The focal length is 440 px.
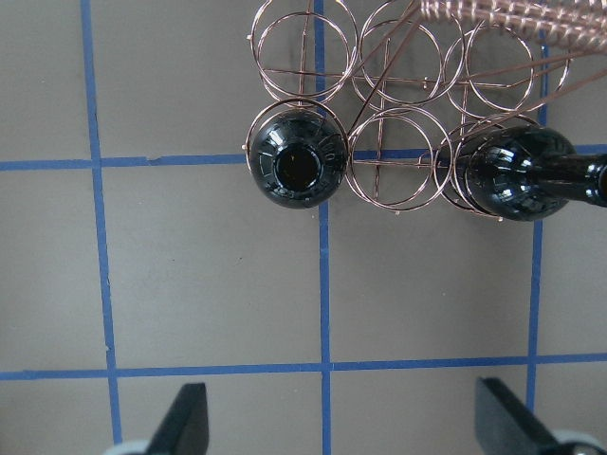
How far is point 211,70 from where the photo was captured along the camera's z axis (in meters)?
0.464

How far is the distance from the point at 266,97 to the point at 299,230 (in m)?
0.149

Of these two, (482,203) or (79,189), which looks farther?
(79,189)

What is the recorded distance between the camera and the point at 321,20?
461 mm

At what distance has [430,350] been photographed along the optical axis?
0.505m

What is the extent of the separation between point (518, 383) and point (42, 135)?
1.981 ft

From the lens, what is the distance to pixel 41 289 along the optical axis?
49.1 cm

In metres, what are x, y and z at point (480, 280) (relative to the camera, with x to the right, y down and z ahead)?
(0.194, 0.063, 0.495)

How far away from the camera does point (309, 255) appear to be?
1.607ft

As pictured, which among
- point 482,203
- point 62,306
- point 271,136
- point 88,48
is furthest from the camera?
point 62,306

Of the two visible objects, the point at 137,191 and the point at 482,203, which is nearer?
the point at 482,203

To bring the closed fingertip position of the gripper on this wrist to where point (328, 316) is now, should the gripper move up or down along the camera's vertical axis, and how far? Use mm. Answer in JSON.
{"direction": "down", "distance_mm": 44}

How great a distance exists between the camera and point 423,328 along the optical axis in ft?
1.646

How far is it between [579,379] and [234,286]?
416mm

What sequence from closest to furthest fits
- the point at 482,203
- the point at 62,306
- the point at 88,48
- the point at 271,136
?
1. the point at 271,136
2. the point at 482,203
3. the point at 88,48
4. the point at 62,306

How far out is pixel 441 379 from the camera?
0.510 m

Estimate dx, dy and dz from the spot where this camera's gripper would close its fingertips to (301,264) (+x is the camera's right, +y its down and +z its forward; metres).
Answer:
(-0.020, -0.015, 0.332)

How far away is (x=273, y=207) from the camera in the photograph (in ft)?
1.584

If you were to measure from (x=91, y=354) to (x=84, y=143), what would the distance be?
239 mm

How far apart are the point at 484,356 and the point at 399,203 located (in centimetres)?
20.9

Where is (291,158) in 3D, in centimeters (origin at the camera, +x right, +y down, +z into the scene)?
(-0.9, -3.4, 22.4)

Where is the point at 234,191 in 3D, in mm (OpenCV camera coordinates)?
(-81, -37, 480)

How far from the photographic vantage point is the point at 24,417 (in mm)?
510

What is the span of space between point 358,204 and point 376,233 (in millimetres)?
38

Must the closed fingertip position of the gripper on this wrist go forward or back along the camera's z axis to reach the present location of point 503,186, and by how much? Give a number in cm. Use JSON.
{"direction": "forward", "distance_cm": 15.8}

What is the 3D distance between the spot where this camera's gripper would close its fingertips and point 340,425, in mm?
398

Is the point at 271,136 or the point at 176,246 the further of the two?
the point at 176,246
